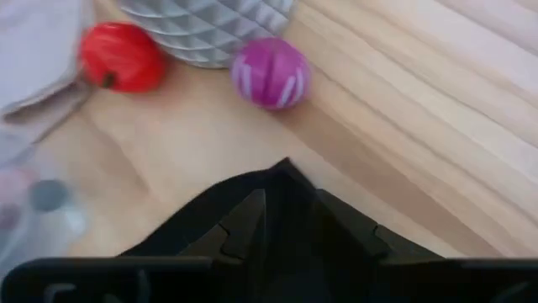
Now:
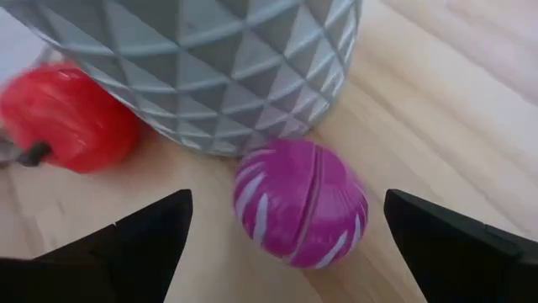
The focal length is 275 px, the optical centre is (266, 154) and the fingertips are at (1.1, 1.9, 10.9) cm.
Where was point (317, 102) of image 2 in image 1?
[274, 15]
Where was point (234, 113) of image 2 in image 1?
[222, 24]
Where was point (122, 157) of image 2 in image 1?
[158, 83]
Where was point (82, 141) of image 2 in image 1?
[134, 69]
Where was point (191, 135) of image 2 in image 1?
[200, 49]
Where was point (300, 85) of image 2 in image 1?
[258, 1]
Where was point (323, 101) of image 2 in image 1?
[279, 14]
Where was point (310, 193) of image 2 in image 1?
[272, 60]
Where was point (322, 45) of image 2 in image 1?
out of view
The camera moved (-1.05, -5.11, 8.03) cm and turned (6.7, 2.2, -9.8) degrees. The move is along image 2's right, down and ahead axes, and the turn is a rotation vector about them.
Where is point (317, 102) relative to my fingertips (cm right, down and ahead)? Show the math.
Match in image 1: (274, 15)
Lens distortion: small
Corrected for the turn = (274, 15) rotated by (-6.7, -2.2, 9.8) degrees = (283, 56)
Disparity in y = 56 - 102 = -46 px
Pixels from centre = 56 - 154 = -98 px
Depth = (focal length × move down - pixels from centre × move ahead) / disparity = (275 × (-5.11) - (-98) × 8.03) / (-46) = (-1405.25 - (-786.94)) / (-46) = -618.31 / (-46) = 13.4 cm
Right of the camera = (x - centre x) × depth / focal length = (317 - 266) × 13.4 / 275 = 2.5 cm
Down from the camera = (y - centre y) × depth / focal length = (102 - 154) × 13.4 / 275 = -2.5 cm
Offset = (right, down, depth) - fingertips = (2.5, -2.5, 13.4) - (1.1, 1.9, 10.9) = (1.4, -4.4, 2.5) cm
Between the fingers? no
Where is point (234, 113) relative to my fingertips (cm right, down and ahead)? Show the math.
Match in image 1: (222, 24)
Lens distortion: small
Corrected for the turn = (222, 24) rotated by (-6.7, -2.2, 9.8) degrees = (233, 55)
Disparity in y = 55 - 113 = -58 px
Pixels from centre = 55 - 154 = -99 px
Depth = (focal length × move down - pixels from centre × move ahead) / disparity = (275 × (-5.11) - (-99) × 8.03) / (-58) = (-1405.25 - (-794.97)) / (-58) = -610.28 / (-58) = 10.5 cm
Right of the camera = (x - centre x) × depth / focal length = (234 - 266) × 10.5 / 275 = -1.2 cm
Down from the camera = (y - centre y) × depth / focal length = (113 - 154) × 10.5 / 275 = -1.6 cm
Offset = (right, down, depth) - fingertips = (-1.2, -1.6, 10.5) - (1.1, 1.9, 10.9) = (-2.3, -3.5, -0.4) cm
Between the fingers? no
